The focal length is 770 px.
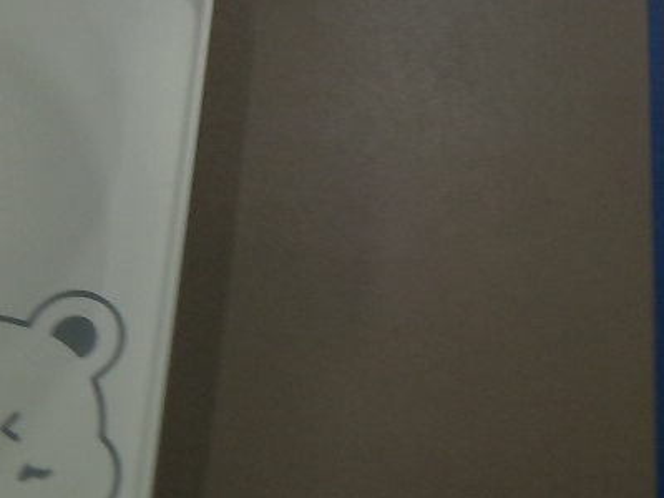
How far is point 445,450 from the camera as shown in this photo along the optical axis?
303 millimetres

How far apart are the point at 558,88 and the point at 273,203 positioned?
14.1 centimetres

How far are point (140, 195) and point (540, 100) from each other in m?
0.179

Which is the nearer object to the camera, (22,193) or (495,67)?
(22,193)

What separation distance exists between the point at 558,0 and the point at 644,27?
0.143ft

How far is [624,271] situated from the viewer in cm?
32.7

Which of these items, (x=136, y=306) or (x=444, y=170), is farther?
(x=444, y=170)

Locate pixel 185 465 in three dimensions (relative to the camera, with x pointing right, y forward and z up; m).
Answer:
(-0.055, 0.292, -0.081)

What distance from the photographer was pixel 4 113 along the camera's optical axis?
12.31 inches

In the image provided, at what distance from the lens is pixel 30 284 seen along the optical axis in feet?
0.980

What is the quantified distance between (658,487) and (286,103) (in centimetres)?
22.1

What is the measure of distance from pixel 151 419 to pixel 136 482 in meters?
0.023

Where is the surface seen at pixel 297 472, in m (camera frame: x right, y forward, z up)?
(-0.013, 0.295, -0.085)

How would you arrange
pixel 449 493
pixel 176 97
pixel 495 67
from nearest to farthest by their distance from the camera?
pixel 449 493
pixel 176 97
pixel 495 67

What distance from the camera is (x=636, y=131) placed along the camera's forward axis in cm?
34.3

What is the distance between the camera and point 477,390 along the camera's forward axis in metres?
0.309

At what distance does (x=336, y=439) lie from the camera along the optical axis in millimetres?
299

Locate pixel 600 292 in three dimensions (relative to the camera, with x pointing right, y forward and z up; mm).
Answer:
(115, 324, -19)

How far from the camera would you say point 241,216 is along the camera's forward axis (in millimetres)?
315

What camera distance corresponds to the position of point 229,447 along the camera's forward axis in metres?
0.295

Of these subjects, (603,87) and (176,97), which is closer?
(176,97)

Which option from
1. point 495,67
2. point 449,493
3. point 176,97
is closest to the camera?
point 449,493

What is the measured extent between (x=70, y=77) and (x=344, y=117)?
0.113 metres
